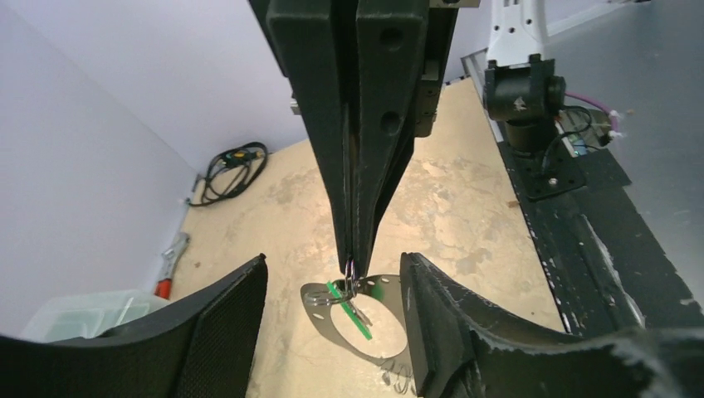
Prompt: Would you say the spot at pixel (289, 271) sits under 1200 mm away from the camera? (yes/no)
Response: Yes

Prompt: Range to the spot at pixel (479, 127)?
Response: About 600 mm

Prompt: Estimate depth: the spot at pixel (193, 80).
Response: About 774 mm

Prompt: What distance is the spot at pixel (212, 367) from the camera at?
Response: About 91 mm

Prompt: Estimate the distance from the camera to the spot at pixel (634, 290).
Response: About 353 mm

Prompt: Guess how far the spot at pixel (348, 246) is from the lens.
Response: About 165 mm

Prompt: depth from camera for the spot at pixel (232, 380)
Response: About 107 mm

